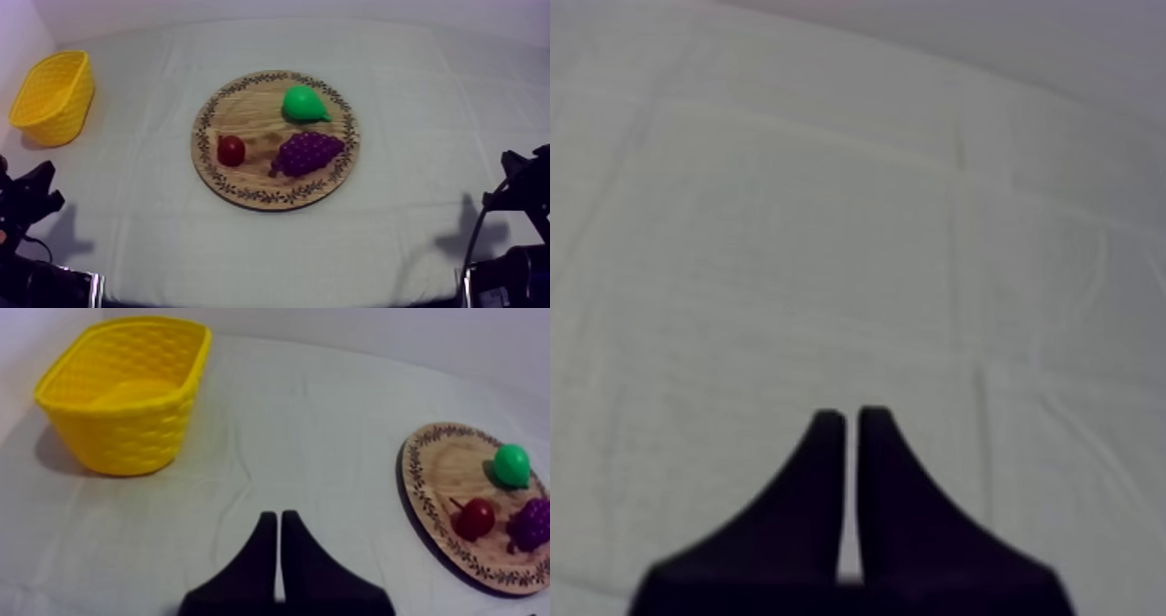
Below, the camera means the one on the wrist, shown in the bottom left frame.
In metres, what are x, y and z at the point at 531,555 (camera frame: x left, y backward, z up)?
(-0.365, -0.325, -0.130)

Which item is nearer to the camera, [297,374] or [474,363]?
[297,374]

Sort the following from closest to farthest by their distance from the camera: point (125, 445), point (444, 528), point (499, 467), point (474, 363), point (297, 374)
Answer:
point (125, 445)
point (444, 528)
point (499, 467)
point (297, 374)
point (474, 363)

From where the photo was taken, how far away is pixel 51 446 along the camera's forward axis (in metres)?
0.369

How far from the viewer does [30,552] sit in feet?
0.866

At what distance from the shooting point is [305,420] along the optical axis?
0.470 metres

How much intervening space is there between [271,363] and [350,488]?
296mm

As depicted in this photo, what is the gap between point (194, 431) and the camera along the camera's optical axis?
42.4 centimetres

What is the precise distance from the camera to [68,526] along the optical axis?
0.297 meters

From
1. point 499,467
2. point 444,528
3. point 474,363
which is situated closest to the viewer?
point 444,528

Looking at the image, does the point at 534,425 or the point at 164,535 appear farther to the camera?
the point at 534,425

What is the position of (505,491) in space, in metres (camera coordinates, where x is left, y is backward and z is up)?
(-0.378, -0.417, -0.044)

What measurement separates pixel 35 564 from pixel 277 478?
30.6cm

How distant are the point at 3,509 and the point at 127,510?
18.6cm

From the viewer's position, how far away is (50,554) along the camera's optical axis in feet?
0.882

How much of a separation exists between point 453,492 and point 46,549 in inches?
20.60

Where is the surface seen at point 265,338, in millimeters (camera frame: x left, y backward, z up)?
(19, -639, 268)

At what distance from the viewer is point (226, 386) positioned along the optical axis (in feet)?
1.656

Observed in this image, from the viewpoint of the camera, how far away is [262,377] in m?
0.532

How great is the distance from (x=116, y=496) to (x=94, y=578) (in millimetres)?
106

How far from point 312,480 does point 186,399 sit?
181mm

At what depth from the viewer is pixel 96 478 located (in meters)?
0.346

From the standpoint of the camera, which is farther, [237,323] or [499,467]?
[237,323]
